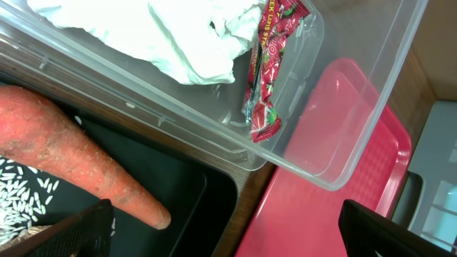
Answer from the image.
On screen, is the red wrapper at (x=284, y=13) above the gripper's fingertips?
yes
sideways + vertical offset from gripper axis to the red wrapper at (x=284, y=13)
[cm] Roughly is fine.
right by 5 cm / up by 7 cm
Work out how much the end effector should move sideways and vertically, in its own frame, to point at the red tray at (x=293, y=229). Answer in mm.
right by 84 mm / down by 177 mm
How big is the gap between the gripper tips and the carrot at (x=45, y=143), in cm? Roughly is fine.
approximately 11 cm
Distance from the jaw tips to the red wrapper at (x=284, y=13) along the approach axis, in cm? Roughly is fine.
approximately 14 cm
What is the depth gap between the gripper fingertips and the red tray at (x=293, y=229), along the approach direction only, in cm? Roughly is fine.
approximately 14 cm
